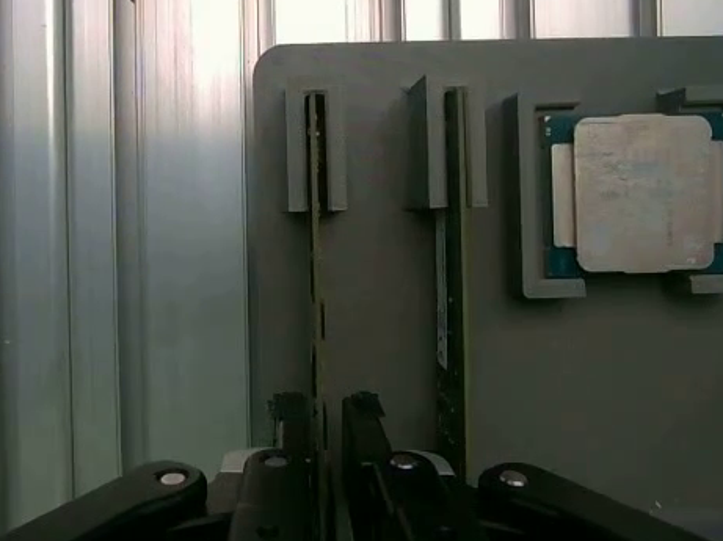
Question: Before I do anything, I need to know how wide the square silver processor at 646,203 is. [meters] Roughly is fine. Tell me briefly.
Answer: About 0.04m across.

Question: What depth does the camera see the square silver processor at 646,203 at? [meters] Roughly is fine. Tell me briefly.
Answer: The depth is 0.17m.

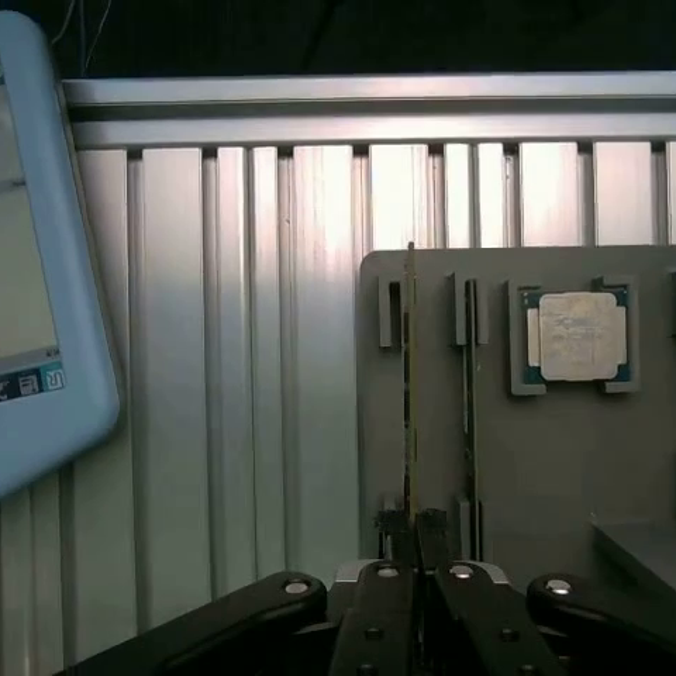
Question: What depth does the camera see the square silver processor at 578,330 at? [meters] Roughly is fine. Tell me briefly.
Answer: The depth is 0.27m.

